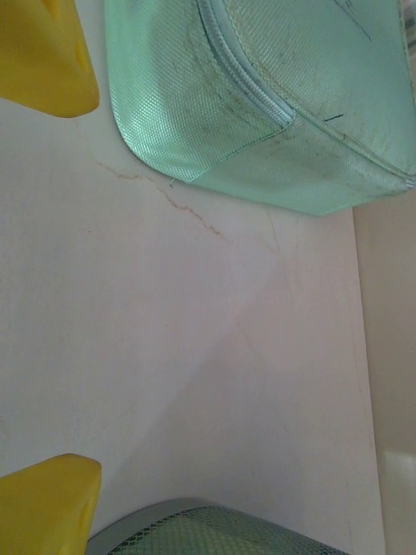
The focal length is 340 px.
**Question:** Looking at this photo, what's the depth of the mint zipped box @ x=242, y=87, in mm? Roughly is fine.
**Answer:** 141 mm

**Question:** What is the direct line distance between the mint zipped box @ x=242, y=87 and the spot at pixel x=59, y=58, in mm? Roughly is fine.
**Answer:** 89 mm

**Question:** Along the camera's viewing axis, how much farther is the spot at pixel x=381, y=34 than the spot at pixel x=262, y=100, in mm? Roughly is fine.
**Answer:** 98 mm

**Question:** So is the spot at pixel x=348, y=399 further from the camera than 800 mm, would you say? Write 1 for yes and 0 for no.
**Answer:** 0

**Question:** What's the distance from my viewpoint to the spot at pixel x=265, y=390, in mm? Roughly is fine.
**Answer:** 251 mm

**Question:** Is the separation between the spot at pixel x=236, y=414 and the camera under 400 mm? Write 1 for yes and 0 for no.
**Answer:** 1

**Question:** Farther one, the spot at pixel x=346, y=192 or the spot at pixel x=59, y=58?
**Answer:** the spot at pixel x=346, y=192

